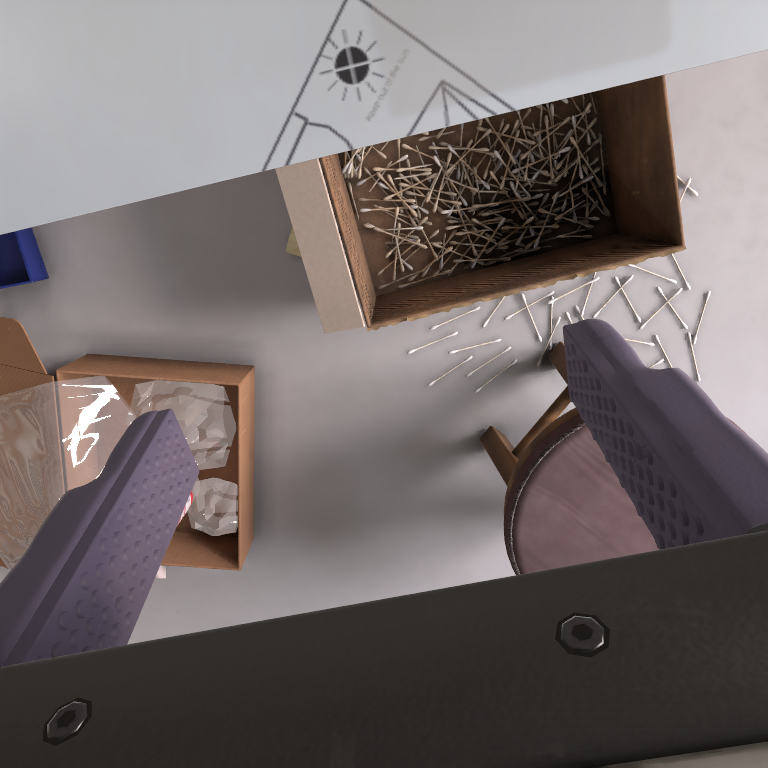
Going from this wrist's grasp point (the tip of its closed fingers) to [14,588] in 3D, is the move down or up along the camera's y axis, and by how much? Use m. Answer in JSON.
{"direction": "down", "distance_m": 0.029}

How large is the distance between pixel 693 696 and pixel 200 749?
1.65 inches

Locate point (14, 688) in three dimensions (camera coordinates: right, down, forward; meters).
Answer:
(-0.039, 0.032, 0.066)

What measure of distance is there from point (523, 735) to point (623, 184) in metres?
0.786

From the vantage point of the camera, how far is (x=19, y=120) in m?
0.261

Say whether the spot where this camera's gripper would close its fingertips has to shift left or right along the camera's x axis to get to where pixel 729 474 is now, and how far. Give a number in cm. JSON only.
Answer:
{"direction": "right", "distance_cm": 5.2}

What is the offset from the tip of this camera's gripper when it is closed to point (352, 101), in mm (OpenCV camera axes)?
(-10, -122, 103)

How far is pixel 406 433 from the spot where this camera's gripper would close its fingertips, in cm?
74.1

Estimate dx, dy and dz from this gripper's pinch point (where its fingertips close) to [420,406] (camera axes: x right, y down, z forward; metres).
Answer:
(0.055, 0.028, 0.725)

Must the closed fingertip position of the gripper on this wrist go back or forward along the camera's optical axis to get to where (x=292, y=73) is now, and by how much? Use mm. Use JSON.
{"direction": "forward", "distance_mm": 100}

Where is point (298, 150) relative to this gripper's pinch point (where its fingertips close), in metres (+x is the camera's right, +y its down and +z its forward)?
(-0.033, -0.104, 0.109)

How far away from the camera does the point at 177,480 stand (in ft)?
0.481

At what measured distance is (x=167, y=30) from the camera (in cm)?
24.9

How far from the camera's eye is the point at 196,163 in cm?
26.4

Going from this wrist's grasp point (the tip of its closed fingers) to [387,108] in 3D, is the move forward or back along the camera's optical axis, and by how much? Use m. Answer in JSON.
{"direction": "forward", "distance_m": 0.104}

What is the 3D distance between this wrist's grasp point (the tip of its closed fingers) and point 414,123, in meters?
0.156

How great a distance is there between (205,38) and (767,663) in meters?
0.278

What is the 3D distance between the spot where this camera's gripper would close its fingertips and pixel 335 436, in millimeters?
748

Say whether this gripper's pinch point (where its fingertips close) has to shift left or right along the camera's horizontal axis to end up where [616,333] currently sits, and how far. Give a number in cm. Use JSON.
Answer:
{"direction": "right", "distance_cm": 5.4}

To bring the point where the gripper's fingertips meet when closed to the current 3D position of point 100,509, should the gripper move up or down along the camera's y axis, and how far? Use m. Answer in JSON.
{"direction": "down", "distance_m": 0.020}
